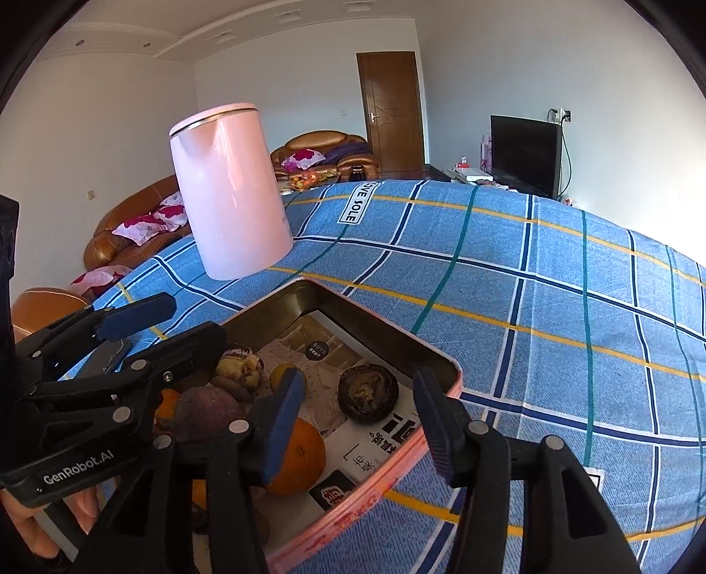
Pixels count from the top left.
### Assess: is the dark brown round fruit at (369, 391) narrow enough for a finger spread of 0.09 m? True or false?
True

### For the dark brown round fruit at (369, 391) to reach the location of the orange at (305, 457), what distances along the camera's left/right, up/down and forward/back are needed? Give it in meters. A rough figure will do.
left 0.03, then down 0.03, then back 0.03

